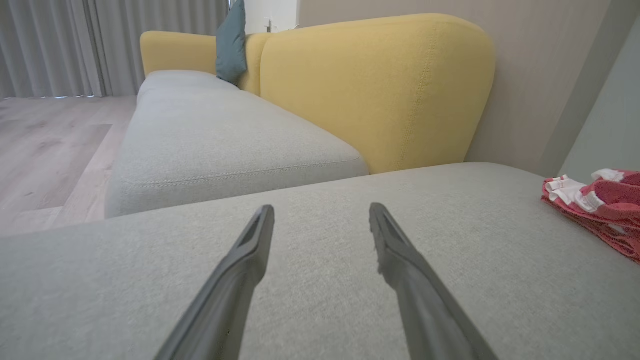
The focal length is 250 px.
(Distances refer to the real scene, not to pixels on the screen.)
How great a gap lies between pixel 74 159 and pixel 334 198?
5.020ft

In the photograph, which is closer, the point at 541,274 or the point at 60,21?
the point at 541,274

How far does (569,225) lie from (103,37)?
150.28 inches

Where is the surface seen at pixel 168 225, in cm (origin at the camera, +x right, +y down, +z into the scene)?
(-15.3, 3.5, 24.3)

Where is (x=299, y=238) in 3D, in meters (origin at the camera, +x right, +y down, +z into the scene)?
(-0.020, 0.045, 0.234)

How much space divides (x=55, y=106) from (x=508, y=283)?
10.791ft

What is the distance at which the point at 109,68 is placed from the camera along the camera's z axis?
2610mm

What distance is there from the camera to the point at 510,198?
361mm

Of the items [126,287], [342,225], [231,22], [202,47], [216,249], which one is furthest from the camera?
[202,47]

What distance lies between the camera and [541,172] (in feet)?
2.048

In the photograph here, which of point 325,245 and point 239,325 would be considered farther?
point 325,245

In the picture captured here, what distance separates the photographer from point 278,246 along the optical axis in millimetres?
221

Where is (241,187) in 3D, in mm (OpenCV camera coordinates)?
(-147, -7, 460)

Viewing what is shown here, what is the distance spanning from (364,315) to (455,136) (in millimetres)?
629

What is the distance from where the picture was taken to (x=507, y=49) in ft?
2.034

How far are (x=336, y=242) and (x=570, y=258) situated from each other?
246 millimetres

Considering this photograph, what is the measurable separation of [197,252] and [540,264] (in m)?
0.317

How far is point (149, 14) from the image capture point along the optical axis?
8.503 ft

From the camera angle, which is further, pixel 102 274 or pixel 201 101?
pixel 201 101

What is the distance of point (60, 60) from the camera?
7.688 feet

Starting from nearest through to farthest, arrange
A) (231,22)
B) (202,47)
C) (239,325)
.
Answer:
(239,325)
(231,22)
(202,47)

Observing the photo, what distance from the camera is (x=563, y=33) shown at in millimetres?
522

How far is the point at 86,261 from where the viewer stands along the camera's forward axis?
0.190m
